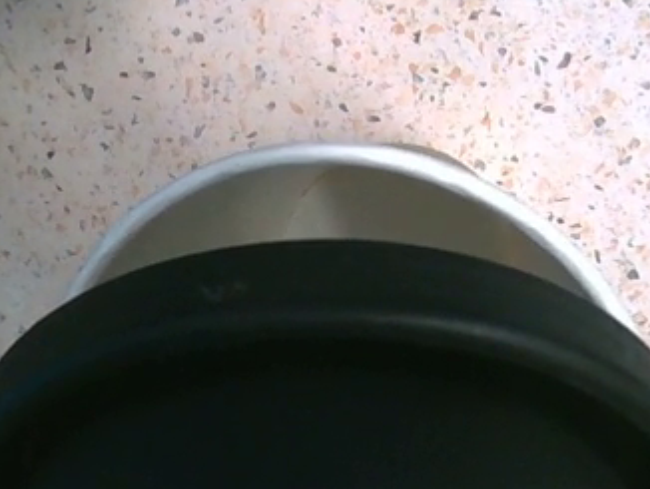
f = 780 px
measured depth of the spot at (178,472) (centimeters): 6.5
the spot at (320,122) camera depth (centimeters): 20.6
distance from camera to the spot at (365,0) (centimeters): 19.7
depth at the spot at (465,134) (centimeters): 20.0
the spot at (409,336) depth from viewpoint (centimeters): 6.8
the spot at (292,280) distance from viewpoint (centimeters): 7.1
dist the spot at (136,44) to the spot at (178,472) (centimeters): 16.6
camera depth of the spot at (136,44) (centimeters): 21.0
